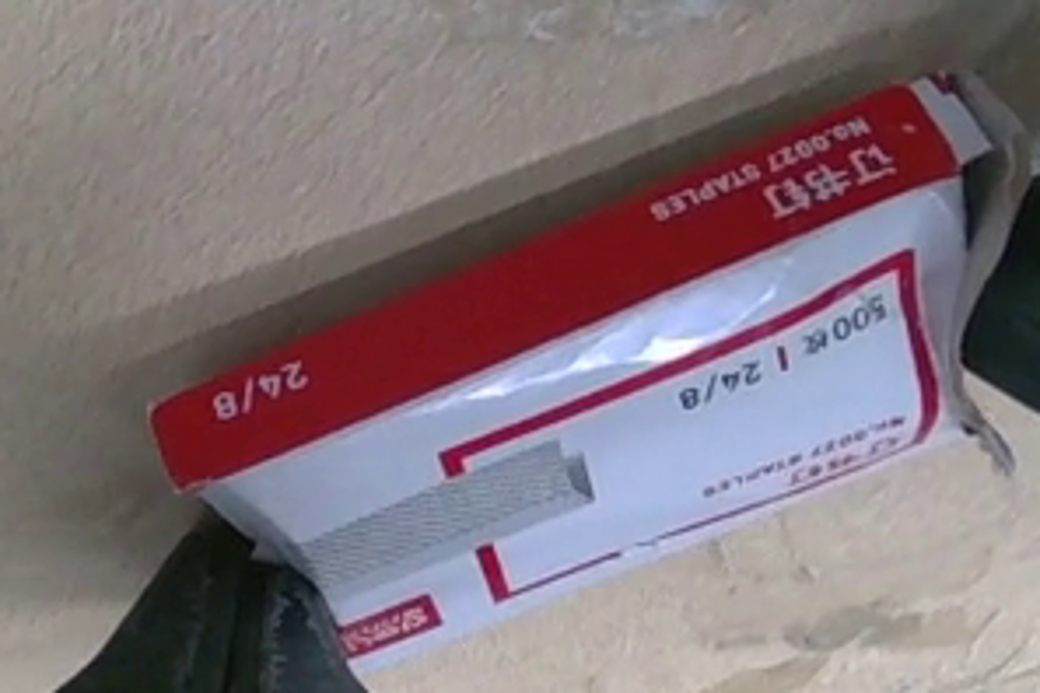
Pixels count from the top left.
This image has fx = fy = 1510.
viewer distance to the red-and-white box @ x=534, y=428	4.9 inches
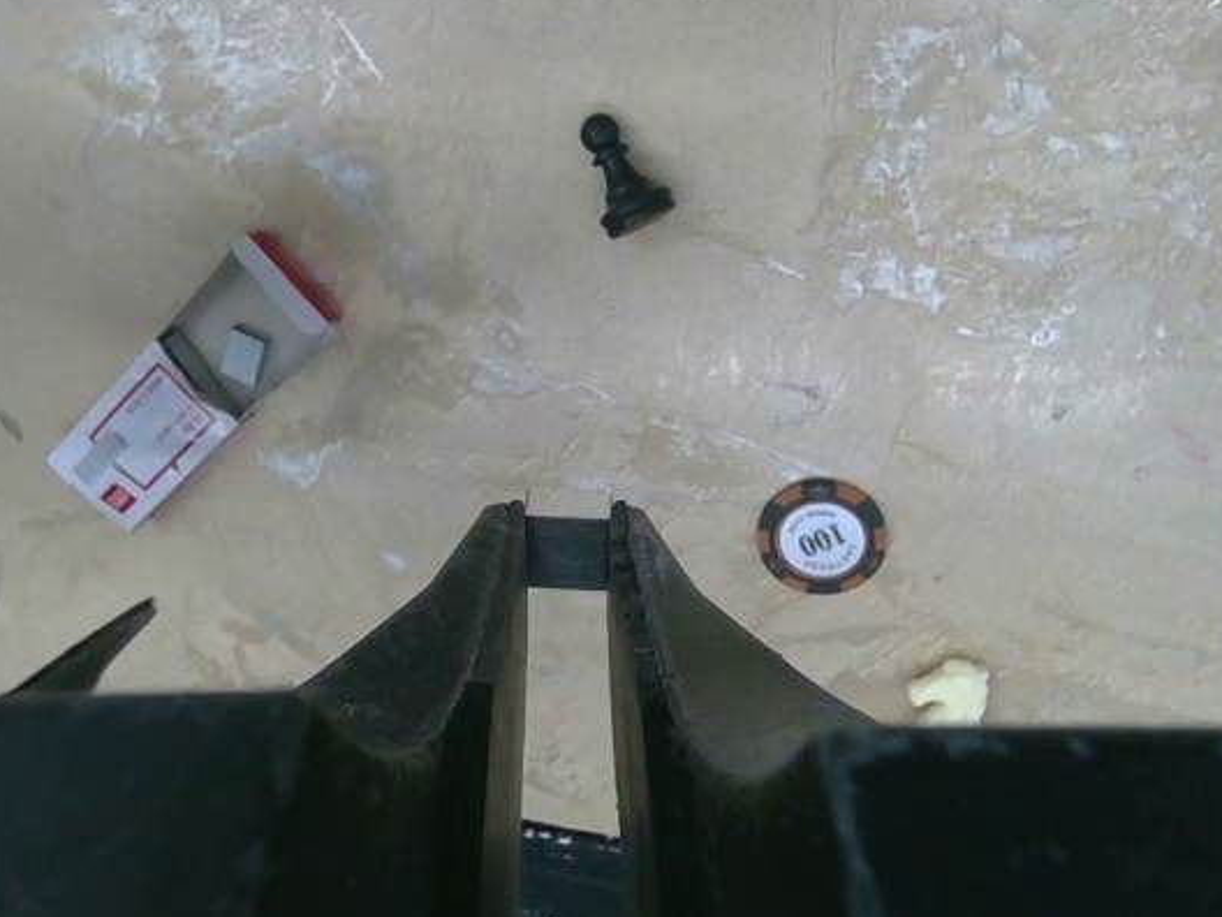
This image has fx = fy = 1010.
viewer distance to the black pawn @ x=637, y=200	10.5 inches
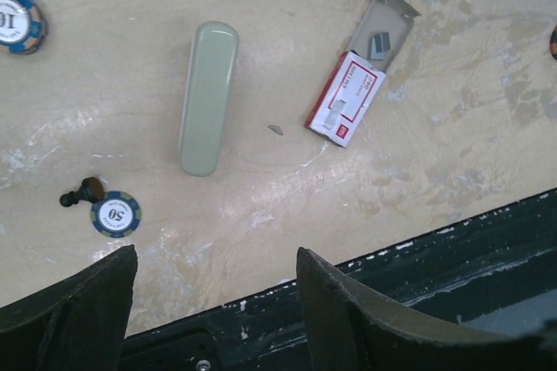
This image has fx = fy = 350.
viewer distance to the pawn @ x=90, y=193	10.3 inches
